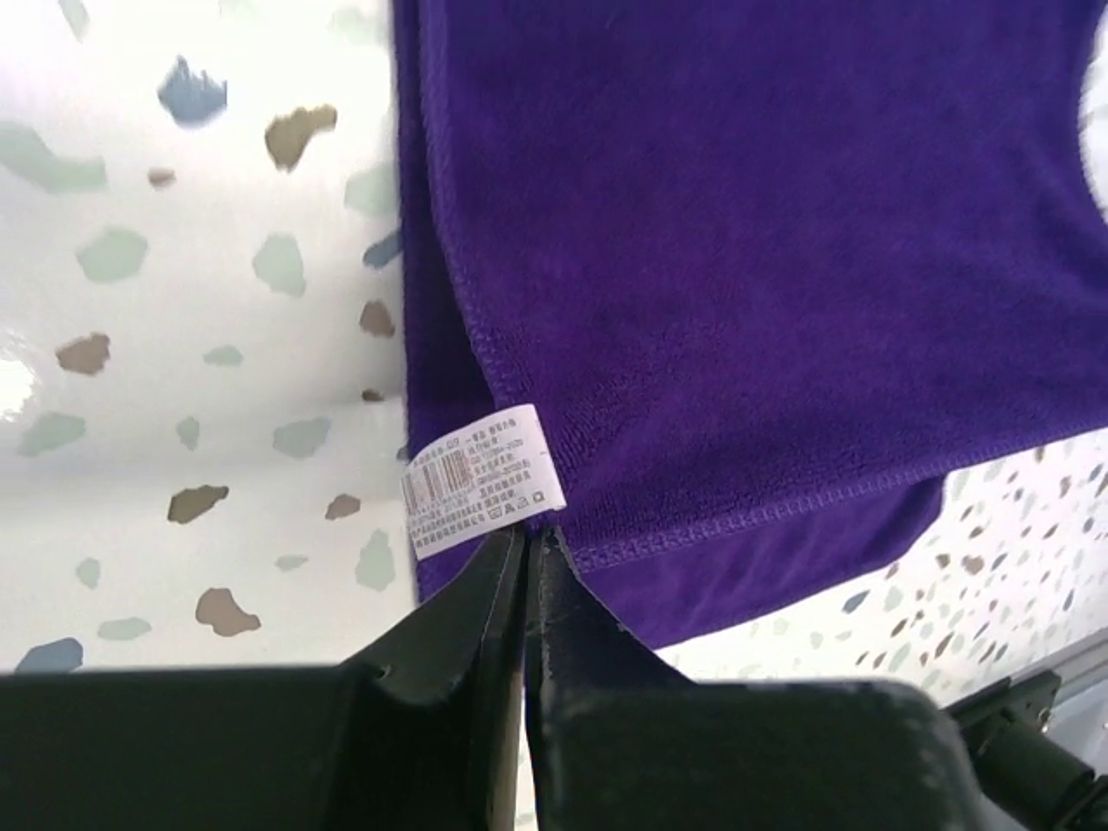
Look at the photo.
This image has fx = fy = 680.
1. Is the white care label farther from the camera than the purple towel, or is it the other way around? Reply in plain English.
The more distant is the purple towel.
2. Teleop here, how wide is the white care label so I can set the jaws? Reply in plain English.
Best guess: 0.8in.
3. Along its longest axis, how long is the white care label? Reply in plain English.
around 1.2in
